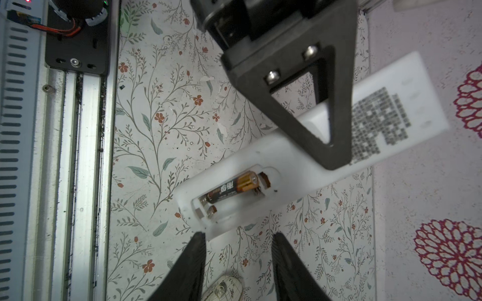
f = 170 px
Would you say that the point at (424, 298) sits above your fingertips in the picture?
no
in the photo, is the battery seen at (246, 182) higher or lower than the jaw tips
higher
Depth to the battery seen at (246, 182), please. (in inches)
4.4
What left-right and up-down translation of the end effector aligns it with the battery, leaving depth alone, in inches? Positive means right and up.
0.2, 0.7
